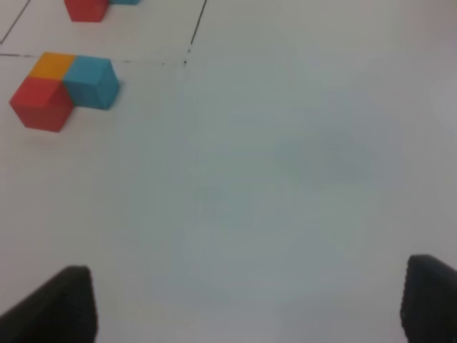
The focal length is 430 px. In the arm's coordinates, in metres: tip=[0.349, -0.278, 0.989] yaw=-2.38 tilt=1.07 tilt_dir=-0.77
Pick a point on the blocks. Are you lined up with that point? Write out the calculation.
Blocks: at (43, 103)
Spot straight below the gripper: below the picture
Gap right in the picture ≈ -0.188 m
Gap up in the picture ≈ 0.275 m
Picture right, in the arm's axes = (cos(yaw), sin(yaw)) = (cos(-2.38), sin(-2.38)) = (-0.724, -0.690)
Picture up, in the arm's axes = (-sin(yaw), cos(yaw)) = (0.690, -0.724)
Move = gap right * picture right + gap up * picture up = -0.188 * (-0.724, -0.690) + 0.275 * (0.690, -0.724) = (0.326, -0.069) m
Target = tip + move = (0.349, -0.278) + (0.326, -0.069) = (0.675, -0.347) m
Length of the move = sqrt(0.326^2 + (-0.069)^2) = 0.333 m
Lined up (within 0.02 m)? 0.333 >= 0.02, so no
